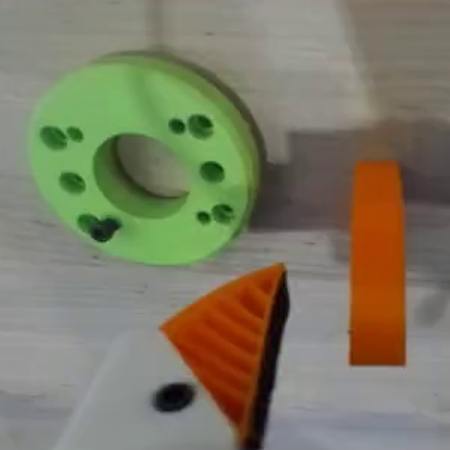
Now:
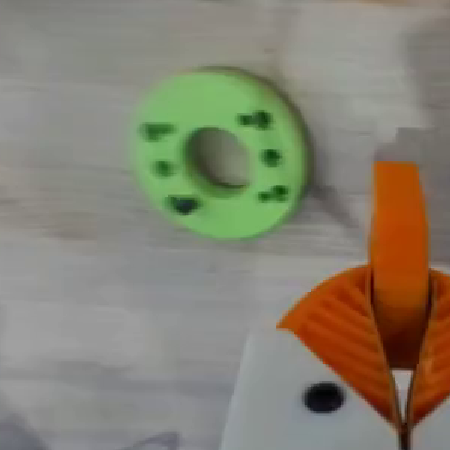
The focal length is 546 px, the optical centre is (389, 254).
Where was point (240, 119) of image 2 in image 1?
[169, 124]
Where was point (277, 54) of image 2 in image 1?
[217, 37]
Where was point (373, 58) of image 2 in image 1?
[342, 47]
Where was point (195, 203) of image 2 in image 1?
[118, 224]
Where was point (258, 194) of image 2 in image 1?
[197, 214]
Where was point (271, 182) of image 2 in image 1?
[213, 200]
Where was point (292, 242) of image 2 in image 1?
[242, 261]
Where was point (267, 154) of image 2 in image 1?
[206, 167]
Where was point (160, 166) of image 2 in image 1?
[68, 179]
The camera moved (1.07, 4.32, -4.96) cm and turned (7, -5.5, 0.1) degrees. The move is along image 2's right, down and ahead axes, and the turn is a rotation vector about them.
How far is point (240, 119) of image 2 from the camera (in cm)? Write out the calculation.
Same point in image 1: (169, 124)
Lens distortion: small
Corrected for the turn = (169, 124) rotated by (-7, 5.5, -0.1) degrees = (232, 196)
Parallax in y = 196 − 119 = 77 px
Pixels from centre = 196 − 254 = -58 px
Depth = (focal length × move down − pixels from centre × move ahead) ÷ parallax = (546 × 4.32 − (-58) × (-4.96)) ÷ 77 = (2358.72 − 287.68) ÷ 77 = 2071.04 ÷ 77 = 26.9 cm
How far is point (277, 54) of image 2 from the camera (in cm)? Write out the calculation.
Same point in image 1: (217, 37)
Lens distortion: small
Corrected for the turn = (217, 37) rotated by (-7, 5.5, -0.1) degrees = (278, 116)
Parallax in y = 116 − 54 = 62 px
Pixels from centre = 116 − 254 = -138 px
Depth = (focal length × move down − pixels from centre × move ahead) ÷ parallax = (546 × 4.32 − (-138) × (-4.96)) ÷ 62 = (2358.72 − 684.48) ÷ 62 = 1674.24 ÷ 62 = 27.0 cm
